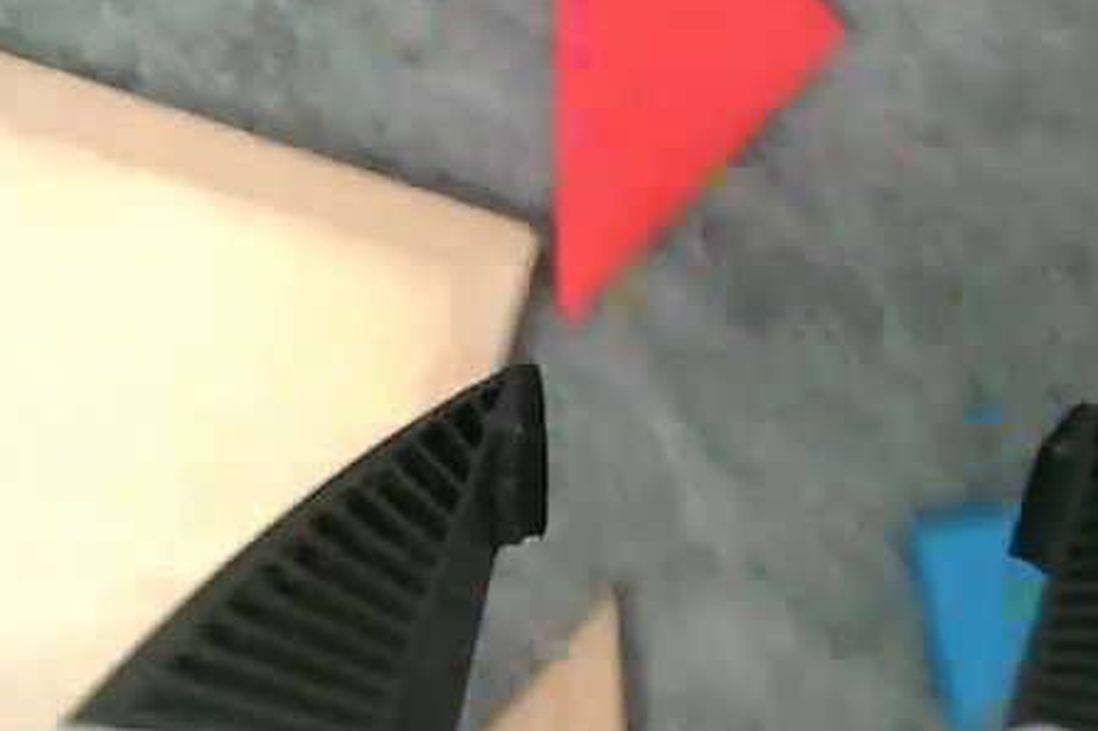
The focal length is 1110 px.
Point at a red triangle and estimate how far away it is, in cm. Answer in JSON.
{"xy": [658, 52], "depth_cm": 19.3}
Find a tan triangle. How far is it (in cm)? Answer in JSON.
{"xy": [574, 719], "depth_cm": 18.7}
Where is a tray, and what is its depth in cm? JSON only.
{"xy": [190, 148], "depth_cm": 17.4}
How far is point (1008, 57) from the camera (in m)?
0.205
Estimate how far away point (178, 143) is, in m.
0.174
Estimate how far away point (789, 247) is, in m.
0.196
